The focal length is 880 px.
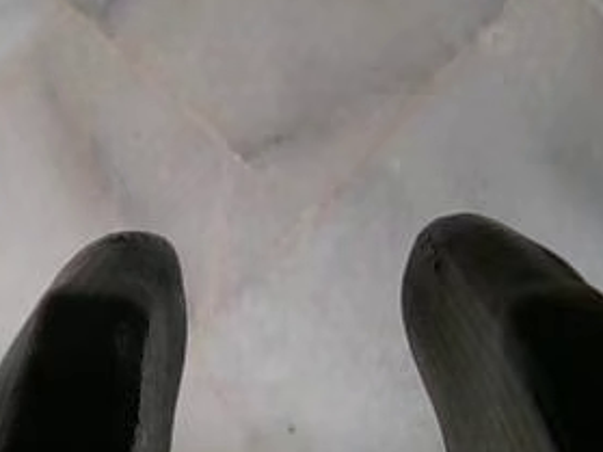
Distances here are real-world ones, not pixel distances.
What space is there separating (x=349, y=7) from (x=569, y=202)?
0.206m

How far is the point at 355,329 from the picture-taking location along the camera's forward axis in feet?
2.191

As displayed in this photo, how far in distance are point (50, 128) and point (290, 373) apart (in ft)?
0.892

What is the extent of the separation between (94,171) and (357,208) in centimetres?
21.2

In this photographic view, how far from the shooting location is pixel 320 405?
68.3 cm

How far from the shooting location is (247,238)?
673 mm

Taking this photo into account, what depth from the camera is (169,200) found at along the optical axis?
68.1 centimetres

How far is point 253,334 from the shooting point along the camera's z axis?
2.244 feet

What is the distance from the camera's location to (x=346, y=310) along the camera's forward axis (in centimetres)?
66.6

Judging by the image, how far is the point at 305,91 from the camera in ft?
2.121

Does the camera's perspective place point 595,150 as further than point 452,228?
Yes

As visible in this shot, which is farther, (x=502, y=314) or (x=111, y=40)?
(x=111, y=40)

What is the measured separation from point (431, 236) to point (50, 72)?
2.087ft

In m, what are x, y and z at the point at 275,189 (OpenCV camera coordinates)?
(-0.020, -0.028, 0.662)

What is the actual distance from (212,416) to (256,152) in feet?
0.704

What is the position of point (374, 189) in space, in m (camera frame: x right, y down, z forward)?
(0.053, -0.027, 0.648)

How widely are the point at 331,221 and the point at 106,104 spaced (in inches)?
7.81

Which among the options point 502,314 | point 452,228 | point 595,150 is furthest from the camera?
point 595,150

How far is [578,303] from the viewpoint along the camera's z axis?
0.245 feet

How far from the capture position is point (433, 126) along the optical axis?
0.633 meters

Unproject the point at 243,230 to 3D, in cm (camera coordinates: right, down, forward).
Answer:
(-4.5, 0.3, 67.2)

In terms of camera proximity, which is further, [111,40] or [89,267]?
[111,40]

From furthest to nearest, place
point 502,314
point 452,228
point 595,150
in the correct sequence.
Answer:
point 595,150
point 452,228
point 502,314
